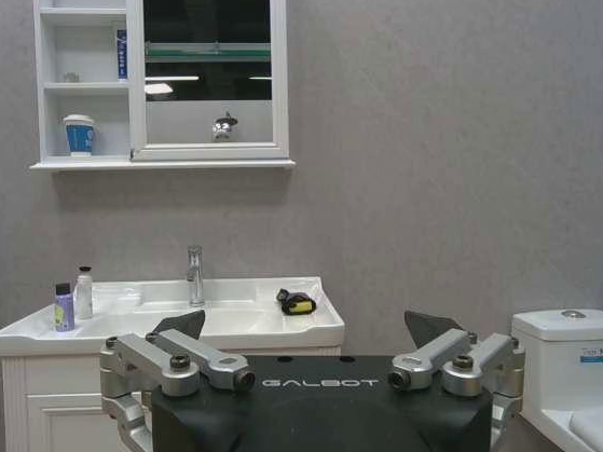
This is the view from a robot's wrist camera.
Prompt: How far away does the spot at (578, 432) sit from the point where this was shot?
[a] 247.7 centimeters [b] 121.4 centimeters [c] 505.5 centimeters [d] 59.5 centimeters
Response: b

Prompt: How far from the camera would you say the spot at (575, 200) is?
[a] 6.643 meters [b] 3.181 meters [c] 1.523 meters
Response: c

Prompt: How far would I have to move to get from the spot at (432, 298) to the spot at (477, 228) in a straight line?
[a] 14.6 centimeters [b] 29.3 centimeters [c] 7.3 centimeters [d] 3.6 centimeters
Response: b

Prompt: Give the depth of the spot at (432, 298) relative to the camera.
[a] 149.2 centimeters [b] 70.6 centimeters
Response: a

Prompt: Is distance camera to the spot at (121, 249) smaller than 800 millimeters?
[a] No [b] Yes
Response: a

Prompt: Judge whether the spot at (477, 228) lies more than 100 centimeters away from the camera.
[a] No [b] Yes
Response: b

